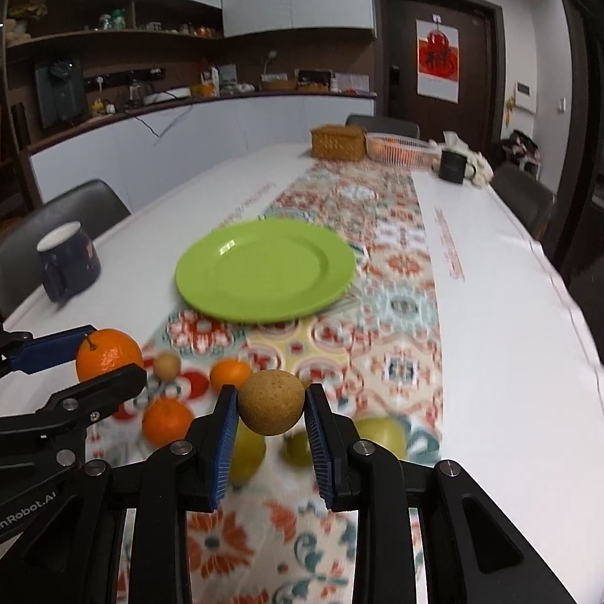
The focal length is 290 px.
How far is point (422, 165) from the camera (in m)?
0.77
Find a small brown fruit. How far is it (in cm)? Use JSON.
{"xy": [271, 399], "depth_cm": 10.8}
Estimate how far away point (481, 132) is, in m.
1.51
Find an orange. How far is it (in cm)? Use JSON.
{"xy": [168, 418], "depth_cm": 17.5}
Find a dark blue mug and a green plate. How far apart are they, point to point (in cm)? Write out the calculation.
Dark blue mug: at (70, 264), depth ≈ 33.2 cm
Green plate: at (265, 271), depth ≈ 35.9 cm
Offset in the image plane ≈ 27.1 cm
Depth offset = 35.9 - 33.2 = 2.7 cm
Straight-line distance = √(offset in the image plane² + depth offset²) = √(27.1² + 2.7²) = 27.2 cm
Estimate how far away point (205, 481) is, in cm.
6.5
